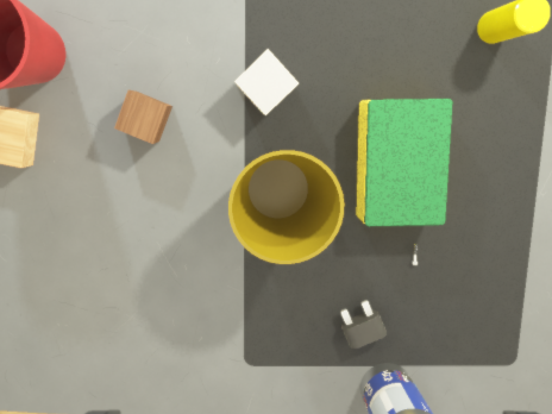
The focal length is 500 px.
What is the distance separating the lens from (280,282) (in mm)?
501

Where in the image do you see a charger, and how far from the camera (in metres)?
[363, 327], 0.493 metres

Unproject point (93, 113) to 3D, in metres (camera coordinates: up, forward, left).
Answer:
(0.086, 0.459, 0.169)

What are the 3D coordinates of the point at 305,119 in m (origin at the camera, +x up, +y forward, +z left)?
(0.082, 0.472, -0.027)

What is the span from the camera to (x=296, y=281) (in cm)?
50.1

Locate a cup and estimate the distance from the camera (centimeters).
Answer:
(286, 207), 48.2 centimeters

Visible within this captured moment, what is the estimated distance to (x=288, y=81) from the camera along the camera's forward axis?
427mm

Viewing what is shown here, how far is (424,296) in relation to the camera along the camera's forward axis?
512 millimetres

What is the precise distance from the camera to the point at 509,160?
491 mm

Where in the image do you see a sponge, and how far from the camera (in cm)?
(403, 161), 44.5 cm

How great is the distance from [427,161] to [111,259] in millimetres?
310

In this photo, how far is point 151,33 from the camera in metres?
0.449

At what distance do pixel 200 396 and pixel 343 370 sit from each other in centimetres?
15.1

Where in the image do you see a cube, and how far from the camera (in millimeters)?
(267, 82), 426 millimeters

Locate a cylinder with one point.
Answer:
(514, 19)

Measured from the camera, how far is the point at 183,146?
0.470 m

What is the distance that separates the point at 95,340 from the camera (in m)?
0.501
